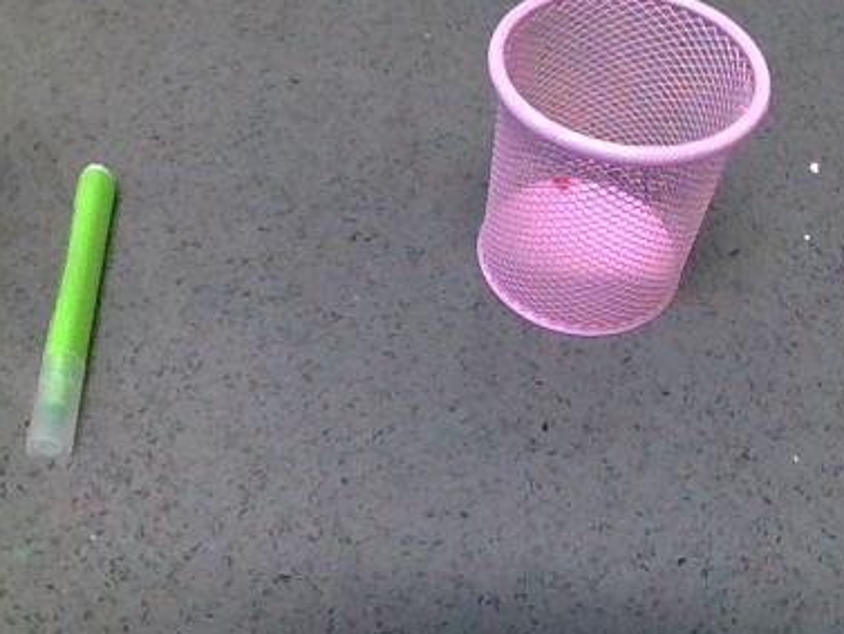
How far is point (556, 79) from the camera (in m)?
0.34
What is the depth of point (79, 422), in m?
0.31
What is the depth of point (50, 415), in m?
0.30
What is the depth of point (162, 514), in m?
0.29
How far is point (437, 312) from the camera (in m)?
0.34
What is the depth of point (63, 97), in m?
0.43
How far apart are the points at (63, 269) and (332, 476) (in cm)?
13.7
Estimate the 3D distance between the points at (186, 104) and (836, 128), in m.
0.31
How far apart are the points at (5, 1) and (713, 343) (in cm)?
39.6
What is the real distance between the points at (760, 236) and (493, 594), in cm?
19.5
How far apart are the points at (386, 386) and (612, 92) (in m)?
0.15
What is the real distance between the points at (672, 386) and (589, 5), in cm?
14.3
